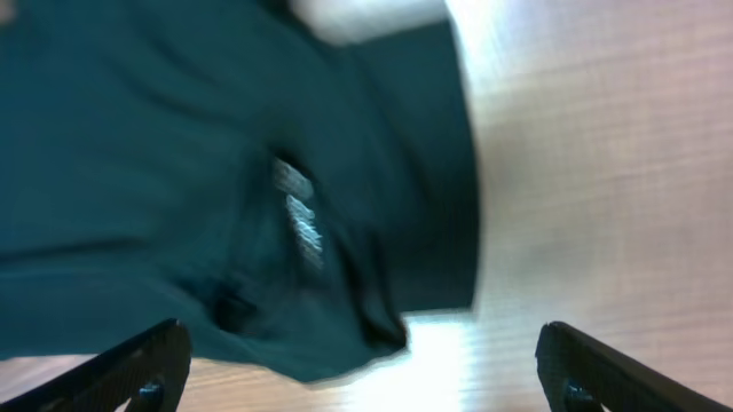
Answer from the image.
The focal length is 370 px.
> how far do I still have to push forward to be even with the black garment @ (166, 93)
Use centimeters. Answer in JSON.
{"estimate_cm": 19.0}
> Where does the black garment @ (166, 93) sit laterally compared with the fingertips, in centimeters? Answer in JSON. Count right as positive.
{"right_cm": -13.6}
